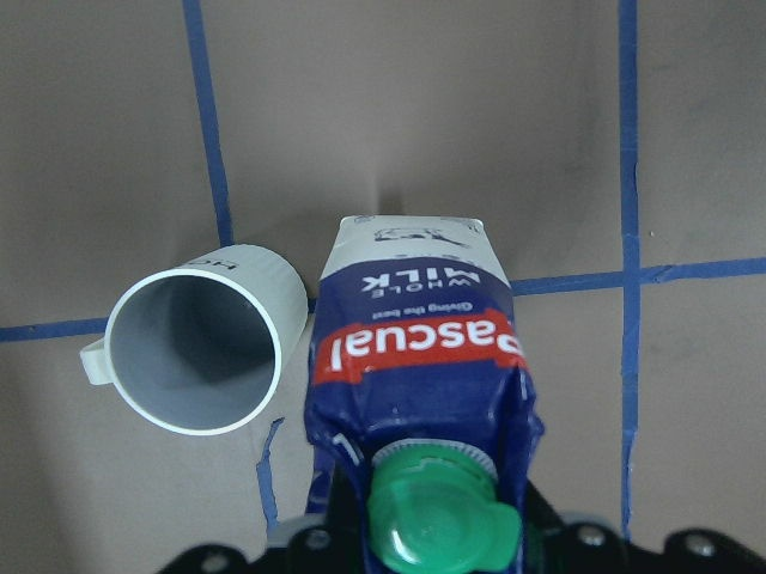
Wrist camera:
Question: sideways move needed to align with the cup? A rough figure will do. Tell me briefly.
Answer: Around 13cm to the left.

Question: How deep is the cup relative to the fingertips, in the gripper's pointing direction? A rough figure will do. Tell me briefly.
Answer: About 18cm along the axis.

